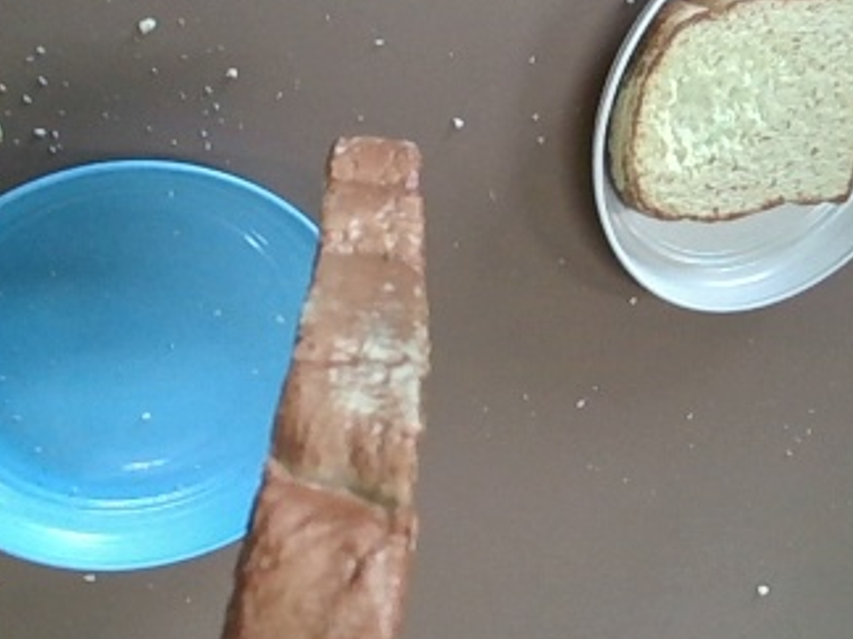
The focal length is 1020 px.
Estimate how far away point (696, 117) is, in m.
0.45
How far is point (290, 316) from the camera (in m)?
0.45
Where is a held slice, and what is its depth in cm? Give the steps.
Pixel: (327, 535)
Endpoints: (250, 523), (415, 545)
Size in the image = sqrt((415 - 250)**2 + (545 - 523)**2) = 166 px
Real size ~ 1.6 cm
Distance = focal length * real size / size in the image = 1020 * 1.6 / 166 = 9.8 cm
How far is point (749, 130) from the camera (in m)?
0.47
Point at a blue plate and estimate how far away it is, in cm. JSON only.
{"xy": [43, 366], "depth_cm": 42.5}
